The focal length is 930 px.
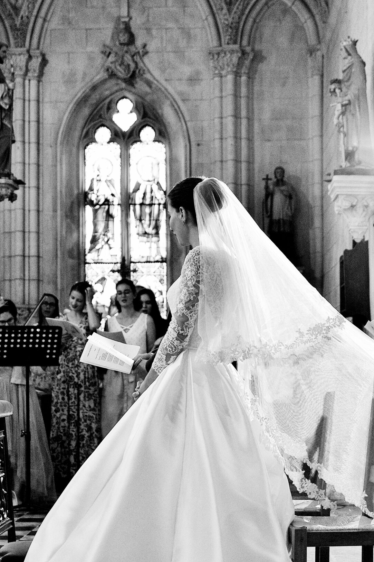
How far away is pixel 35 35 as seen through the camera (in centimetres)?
1416

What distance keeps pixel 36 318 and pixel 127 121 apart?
5.63m

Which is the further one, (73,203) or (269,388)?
(73,203)

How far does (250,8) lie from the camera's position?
14.1 metres

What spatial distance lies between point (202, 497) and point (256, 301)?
766 millimetres

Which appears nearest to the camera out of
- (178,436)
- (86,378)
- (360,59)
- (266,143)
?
(178,436)

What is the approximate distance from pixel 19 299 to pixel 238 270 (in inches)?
408

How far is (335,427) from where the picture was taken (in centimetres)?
352

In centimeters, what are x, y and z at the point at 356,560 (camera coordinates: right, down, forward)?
(99, 164, 536)

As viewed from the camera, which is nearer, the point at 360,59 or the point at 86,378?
the point at 86,378

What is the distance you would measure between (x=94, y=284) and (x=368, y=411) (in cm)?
1094

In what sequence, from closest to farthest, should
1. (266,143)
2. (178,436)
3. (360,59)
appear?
(178,436), (360,59), (266,143)

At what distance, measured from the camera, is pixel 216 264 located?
359 cm

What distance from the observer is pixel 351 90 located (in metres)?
9.20

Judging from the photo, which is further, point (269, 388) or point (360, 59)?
point (360, 59)

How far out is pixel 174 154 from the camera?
14602 mm

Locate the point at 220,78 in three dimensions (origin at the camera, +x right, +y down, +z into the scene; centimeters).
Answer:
(50, -302, 1407)

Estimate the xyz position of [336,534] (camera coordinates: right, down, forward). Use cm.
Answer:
(54, 91, 330)

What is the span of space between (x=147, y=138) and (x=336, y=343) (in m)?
11.7

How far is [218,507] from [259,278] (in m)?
0.89

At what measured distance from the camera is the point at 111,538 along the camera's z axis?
3.23m

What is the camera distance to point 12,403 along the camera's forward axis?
307 inches

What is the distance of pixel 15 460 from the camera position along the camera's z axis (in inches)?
303
